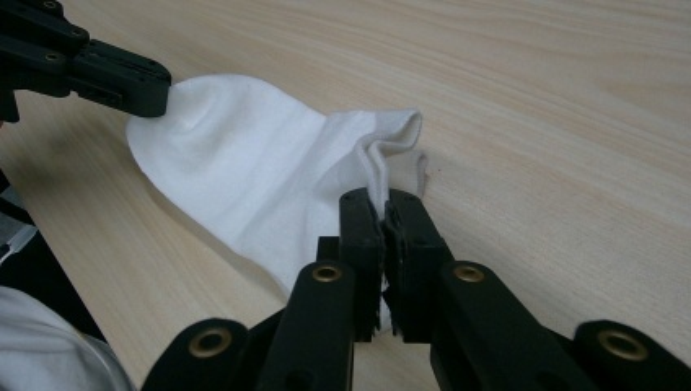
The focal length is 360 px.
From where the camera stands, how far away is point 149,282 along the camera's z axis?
18.2 cm

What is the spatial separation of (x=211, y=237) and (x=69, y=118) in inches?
7.16

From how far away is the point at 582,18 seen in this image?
0.615 feet

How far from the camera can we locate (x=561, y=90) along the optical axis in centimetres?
17.1

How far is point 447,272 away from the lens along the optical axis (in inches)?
2.77

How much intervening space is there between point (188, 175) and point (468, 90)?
153 millimetres

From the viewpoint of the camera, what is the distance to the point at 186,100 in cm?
18.7

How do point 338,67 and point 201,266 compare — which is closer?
point 201,266

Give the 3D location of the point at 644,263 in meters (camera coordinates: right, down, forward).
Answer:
(0.111, 0.025, 0.130)

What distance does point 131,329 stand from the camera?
0.565ft

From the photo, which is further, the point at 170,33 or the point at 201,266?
the point at 170,33

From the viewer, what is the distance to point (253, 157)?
0.178 meters

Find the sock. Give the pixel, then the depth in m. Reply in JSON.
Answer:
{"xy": [246, 171], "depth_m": 0.176}

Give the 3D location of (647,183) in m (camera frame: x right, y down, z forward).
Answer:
(0.123, -0.005, 0.142)

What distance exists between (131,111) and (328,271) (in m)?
0.167

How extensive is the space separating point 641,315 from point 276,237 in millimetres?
139

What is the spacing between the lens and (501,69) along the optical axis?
186mm

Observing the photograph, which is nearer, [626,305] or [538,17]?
[626,305]
